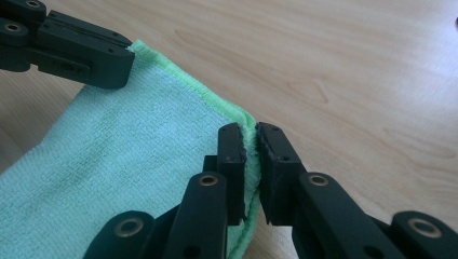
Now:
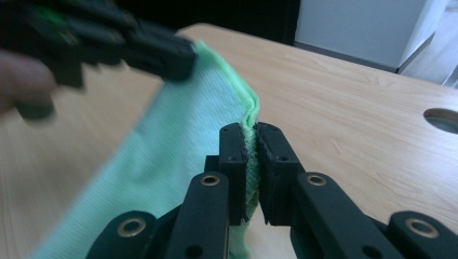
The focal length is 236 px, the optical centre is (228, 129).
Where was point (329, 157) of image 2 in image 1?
[312, 108]
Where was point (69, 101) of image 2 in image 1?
out of view
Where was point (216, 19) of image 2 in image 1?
out of view
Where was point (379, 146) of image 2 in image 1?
[387, 82]
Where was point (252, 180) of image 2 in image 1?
moved
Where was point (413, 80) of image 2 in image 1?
out of view
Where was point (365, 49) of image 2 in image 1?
out of view
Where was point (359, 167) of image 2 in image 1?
[356, 122]
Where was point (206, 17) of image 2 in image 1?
out of view
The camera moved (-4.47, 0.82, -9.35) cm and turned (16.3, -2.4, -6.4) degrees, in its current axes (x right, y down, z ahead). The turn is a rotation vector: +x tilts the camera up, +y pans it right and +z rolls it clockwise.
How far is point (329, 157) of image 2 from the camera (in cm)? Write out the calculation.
Same point in image 1: (312, 108)
Lens distortion: small
Without the rotation = (312, 108) rotated by (-16.3, 2.4, 6.4) degrees = (323, 186)
Shift in y = 186 - 157 = 29 px
Pixels from centre = 186 - 129 = 57 px
Depth = (focal length * move down - pixels from centre * move ahead) / shift = (236 * 0.82 - 57 * (-9.35)) / 29 = (193.52 - (-532.95)) / 29 = 726.47 / 29 = 25.1 cm
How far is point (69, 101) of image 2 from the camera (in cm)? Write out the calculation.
Same point in image 1: out of view, so can't triangulate
Depth by eye ~ 36.8 cm
